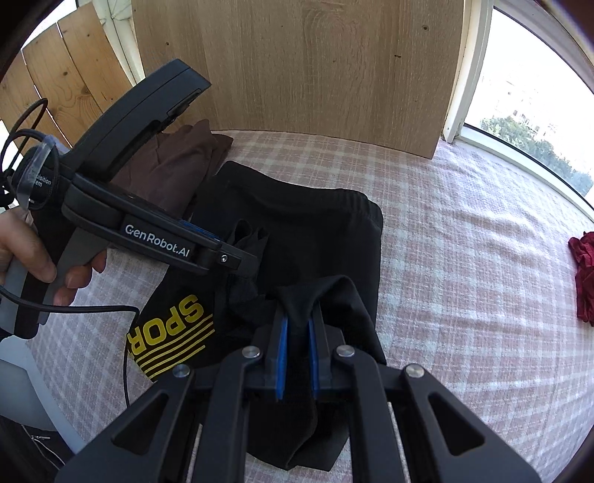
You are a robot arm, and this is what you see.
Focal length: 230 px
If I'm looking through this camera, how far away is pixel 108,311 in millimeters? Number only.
205
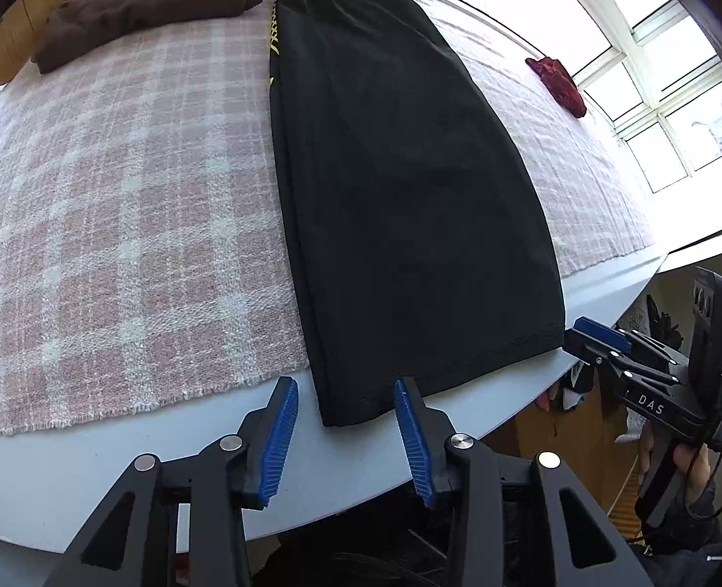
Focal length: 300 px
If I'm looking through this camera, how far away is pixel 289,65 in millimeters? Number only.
157
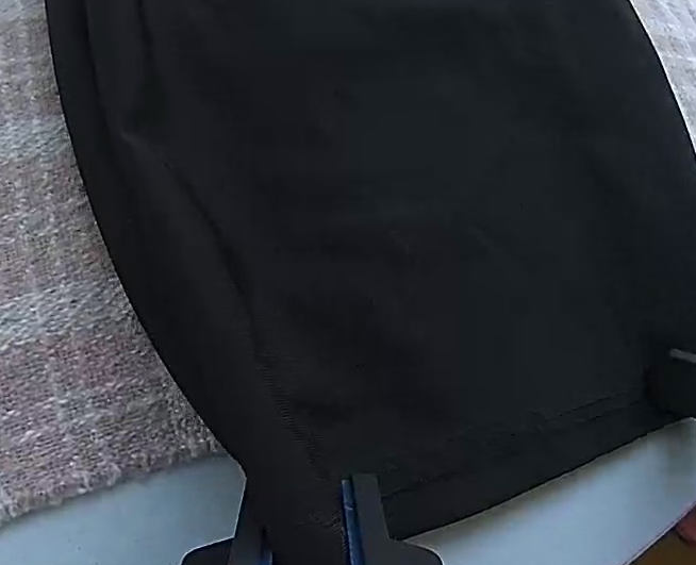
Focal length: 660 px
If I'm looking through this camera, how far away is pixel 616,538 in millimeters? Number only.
165
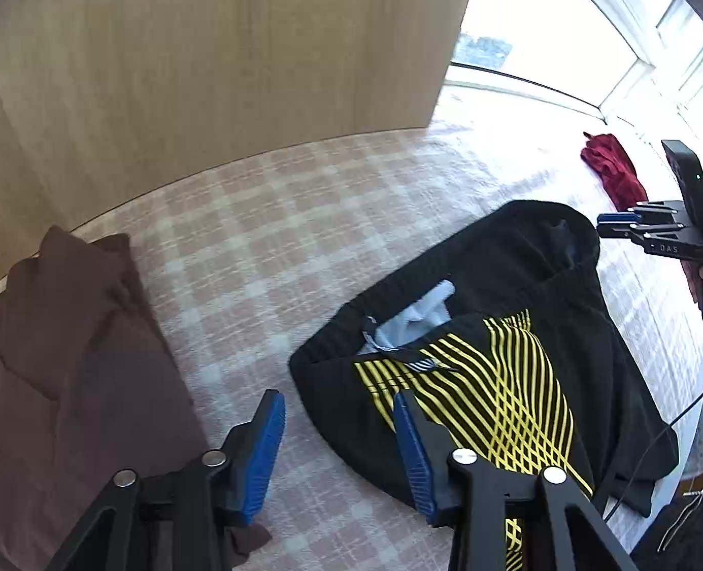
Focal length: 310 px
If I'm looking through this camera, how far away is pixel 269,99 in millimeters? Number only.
197
